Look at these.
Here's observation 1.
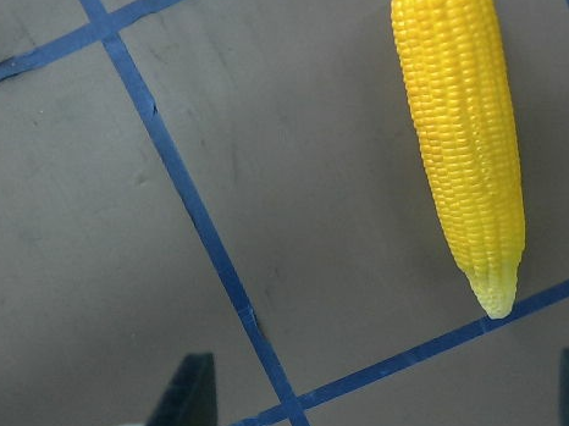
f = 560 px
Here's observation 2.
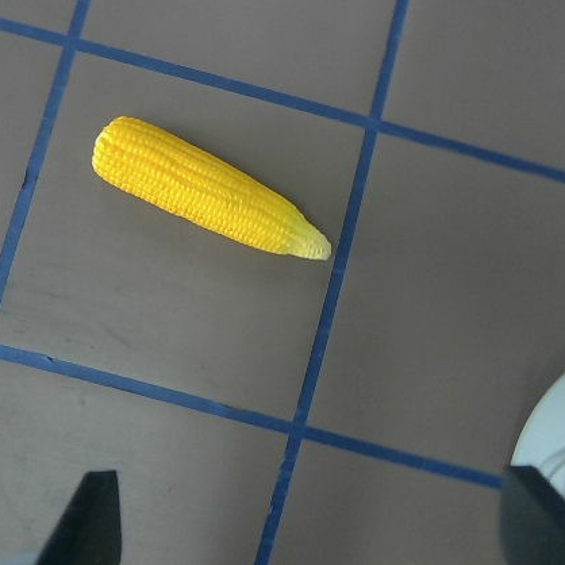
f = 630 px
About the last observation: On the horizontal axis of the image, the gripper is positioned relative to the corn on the right.
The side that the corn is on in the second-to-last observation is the right.
